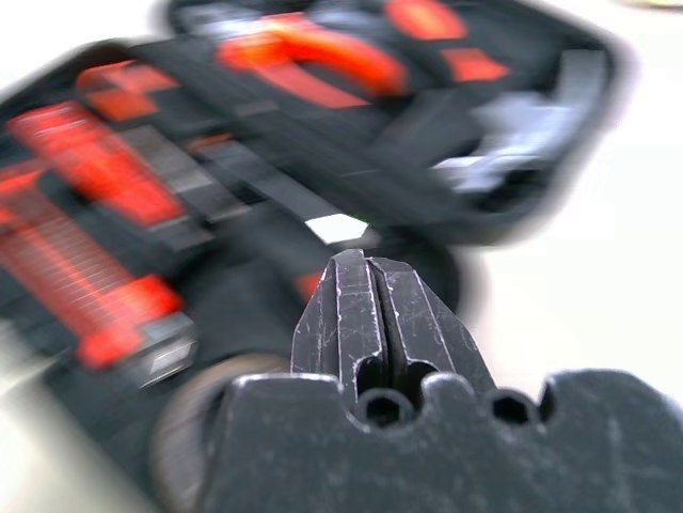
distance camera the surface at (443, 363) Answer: Its depth is about 6.2 cm.
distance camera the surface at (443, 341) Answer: Its depth is about 6.7 cm.
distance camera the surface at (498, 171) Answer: Its depth is about 18.7 cm.
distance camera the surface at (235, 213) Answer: Its depth is about 18.6 cm.
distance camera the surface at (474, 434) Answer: Its depth is about 4.6 cm.
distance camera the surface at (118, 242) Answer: Its depth is about 18.0 cm.
